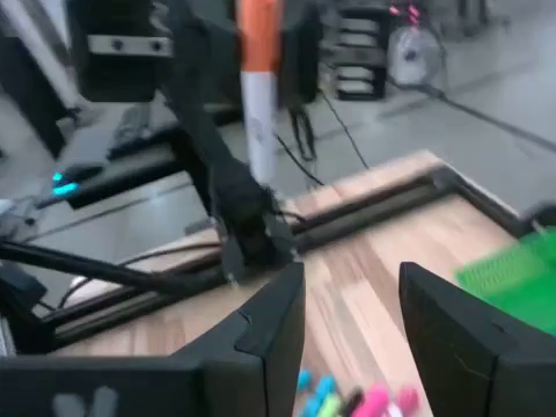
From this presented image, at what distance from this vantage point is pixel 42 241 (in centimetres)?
279.0

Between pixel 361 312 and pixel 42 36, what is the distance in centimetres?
458.9

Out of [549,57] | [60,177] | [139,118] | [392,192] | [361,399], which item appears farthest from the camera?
[549,57]

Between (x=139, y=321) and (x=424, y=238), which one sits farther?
(x=139, y=321)

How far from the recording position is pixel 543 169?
1.950m

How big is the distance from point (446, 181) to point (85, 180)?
0.869 meters

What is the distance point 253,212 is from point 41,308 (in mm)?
380

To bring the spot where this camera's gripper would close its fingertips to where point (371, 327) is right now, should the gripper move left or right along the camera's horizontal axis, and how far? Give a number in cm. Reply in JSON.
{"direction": "right", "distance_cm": 9.9}

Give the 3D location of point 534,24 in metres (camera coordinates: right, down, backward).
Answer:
(2.864, -2.056, -3.905)

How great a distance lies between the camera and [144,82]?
0.232 m

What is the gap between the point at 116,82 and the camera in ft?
0.741

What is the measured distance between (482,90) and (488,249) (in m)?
3.014

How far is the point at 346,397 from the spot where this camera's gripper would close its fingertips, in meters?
0.362

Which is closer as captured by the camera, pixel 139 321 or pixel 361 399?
pixel 361 399

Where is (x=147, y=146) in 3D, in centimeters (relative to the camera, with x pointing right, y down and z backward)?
(-35.6, -17.1, -108.1)

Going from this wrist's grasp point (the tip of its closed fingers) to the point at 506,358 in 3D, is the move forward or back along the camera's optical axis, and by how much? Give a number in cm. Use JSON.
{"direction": "back", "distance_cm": 5.4}

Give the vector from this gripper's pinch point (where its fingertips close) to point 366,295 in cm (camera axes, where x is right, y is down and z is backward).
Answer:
(10.3, 10.4, -41.2)

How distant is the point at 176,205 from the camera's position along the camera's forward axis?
8.807 feet

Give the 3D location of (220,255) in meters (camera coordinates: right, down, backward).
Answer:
(-0.096, 0.080, -0.657)

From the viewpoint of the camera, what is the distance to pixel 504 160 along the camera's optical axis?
83.23 inches

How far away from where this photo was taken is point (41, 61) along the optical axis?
3.908 m

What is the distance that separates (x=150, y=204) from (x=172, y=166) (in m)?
1.906

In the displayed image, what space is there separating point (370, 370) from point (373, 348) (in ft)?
0.097

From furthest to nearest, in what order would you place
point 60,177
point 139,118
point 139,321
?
point 139,118, point 60,177, point 139,321

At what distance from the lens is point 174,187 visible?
115.63 inches

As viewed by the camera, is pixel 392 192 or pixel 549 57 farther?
pixel 549 57

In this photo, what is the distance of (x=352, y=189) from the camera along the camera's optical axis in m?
0.744
